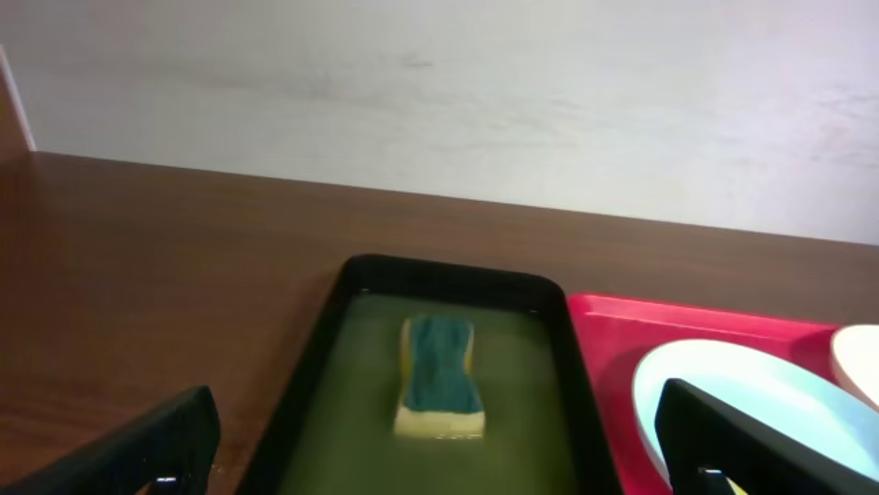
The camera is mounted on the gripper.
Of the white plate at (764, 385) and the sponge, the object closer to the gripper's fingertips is the sponge.
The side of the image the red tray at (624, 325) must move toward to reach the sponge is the left.
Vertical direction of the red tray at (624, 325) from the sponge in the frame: up
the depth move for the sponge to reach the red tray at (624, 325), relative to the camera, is farther
